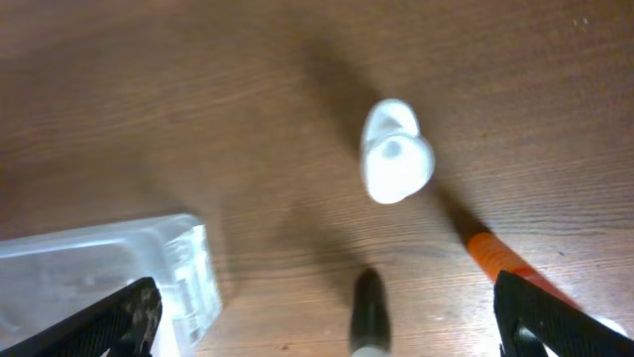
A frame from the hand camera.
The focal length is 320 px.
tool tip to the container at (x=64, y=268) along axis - 8.1 in
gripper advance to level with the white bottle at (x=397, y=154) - 2.8 in
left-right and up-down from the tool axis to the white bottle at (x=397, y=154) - Right: 1.5 in and up: 0.7 in
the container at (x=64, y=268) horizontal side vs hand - Left
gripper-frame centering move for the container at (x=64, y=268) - Left: 11.0 in and down: 6.6 in
